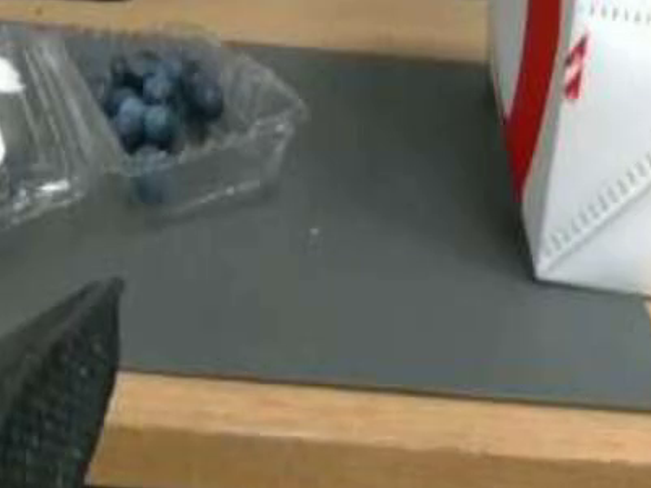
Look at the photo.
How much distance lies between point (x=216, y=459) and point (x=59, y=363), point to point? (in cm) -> ~18.4 centimeters
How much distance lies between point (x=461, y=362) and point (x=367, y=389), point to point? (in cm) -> ~4.1 centimeters
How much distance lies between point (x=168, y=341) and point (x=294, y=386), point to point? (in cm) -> ~5.5 centimeters
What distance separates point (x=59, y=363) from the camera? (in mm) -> 101 millimeters, roughly.
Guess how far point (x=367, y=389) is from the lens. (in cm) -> Maybe 29.8 centimeters.
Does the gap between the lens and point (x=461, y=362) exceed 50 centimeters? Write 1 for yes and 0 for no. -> 0
